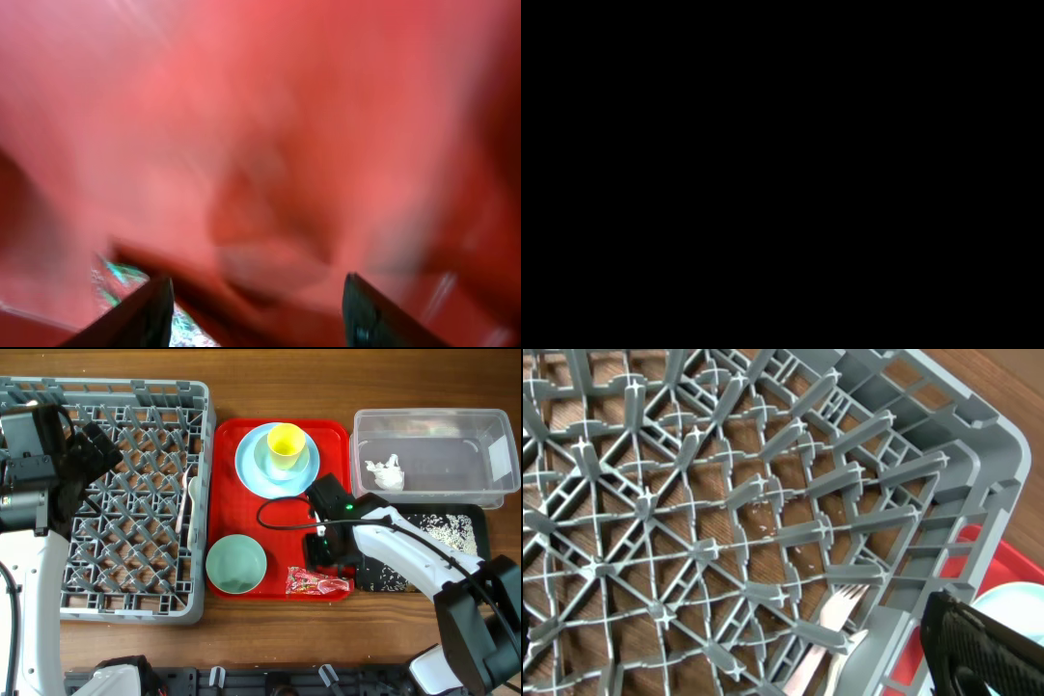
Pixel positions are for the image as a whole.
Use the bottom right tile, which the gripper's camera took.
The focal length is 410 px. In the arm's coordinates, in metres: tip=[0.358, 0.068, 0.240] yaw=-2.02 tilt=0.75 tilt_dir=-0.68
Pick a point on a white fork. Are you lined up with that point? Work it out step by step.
White fork: pixel (837, 611)
Where the gripper would land if lowered vertically: (657, 592)
Error right in the image ≈ 0.141 m
Error up in the image ≈ -0.014 m
Image right, in the arm's axes = (cos(yaw), sin(yaw)) = (cos(-2.02), sin(-2.02)) = (-0.434, -0.901)
Image up, in the arm's axes = (-sin(yaw), cos(yaw)) = (0.901, -0.434)
Move = error right · image right + error up · image up = 0.141 · (-0.434, -0.901) + (-0.014) · (0.901, -0.434) = (-0.074, -0.121) m
Target = tip + move = (0.358, 0.068) + (-0.074, -0.121) = (0.284, -0.053) m
Length of the move = √((-0.074)² + (-0.121)²) = 0.142 m
Lined up (within 0.02 m)? 0.142 ≥ 0.02, so no
